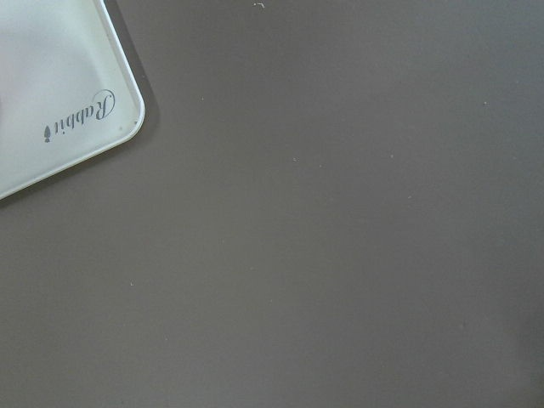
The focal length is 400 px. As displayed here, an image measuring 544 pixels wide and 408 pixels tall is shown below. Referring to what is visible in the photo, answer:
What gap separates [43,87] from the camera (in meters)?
0.409

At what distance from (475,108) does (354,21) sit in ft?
0.472

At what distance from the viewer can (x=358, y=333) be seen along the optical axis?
0.385 meters

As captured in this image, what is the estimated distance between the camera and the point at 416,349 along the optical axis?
381mm

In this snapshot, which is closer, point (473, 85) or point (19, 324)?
point (473, 85)

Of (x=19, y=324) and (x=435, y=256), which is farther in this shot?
(x=19, y=324)

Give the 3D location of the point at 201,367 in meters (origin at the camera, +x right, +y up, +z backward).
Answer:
(-0.071, -0.163, -0.399)

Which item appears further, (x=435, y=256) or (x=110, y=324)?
(x=110, y=324)

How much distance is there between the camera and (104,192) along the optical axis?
16.09 inches

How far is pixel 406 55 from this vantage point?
38.4 cm

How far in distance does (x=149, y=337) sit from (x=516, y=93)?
1.418 ft

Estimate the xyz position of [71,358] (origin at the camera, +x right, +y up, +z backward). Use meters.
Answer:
(-0.209, -0.158, -0.410)

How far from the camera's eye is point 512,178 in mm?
375

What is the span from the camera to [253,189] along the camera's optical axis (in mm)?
396

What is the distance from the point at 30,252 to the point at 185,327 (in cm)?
18.4

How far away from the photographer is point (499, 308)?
37.4 centimetres

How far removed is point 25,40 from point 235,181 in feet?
0.875

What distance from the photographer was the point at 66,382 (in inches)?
16.17

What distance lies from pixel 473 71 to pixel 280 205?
0.226 metres

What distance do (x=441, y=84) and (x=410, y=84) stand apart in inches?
1.14

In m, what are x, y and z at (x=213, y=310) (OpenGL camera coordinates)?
(-0.059, -0.105, -0.398)
